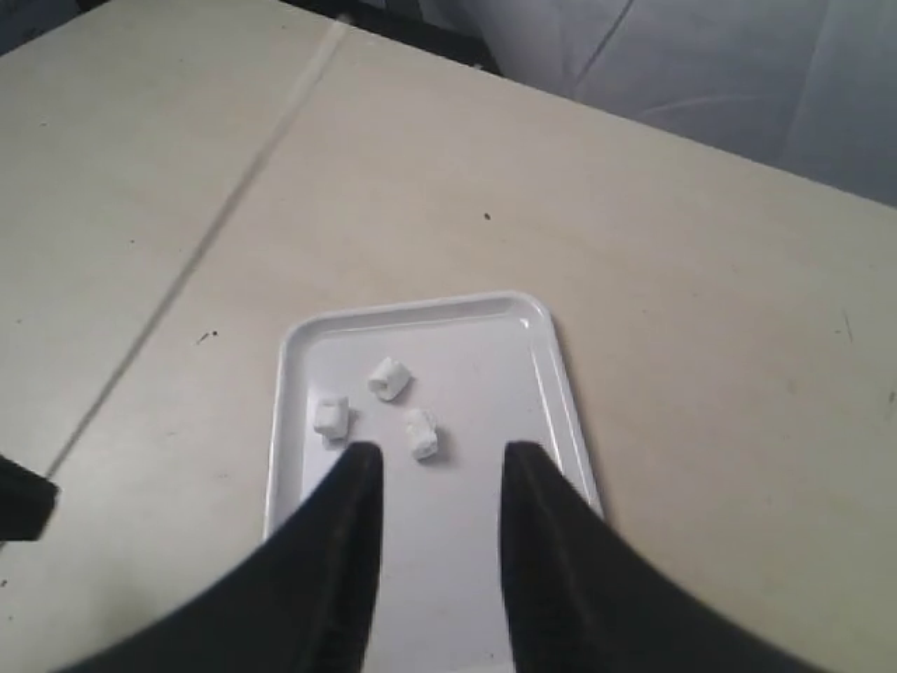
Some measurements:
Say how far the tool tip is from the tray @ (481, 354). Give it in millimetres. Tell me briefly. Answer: Around 363 millimetres, I'd say.
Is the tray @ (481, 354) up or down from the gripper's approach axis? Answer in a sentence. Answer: You'd move down.
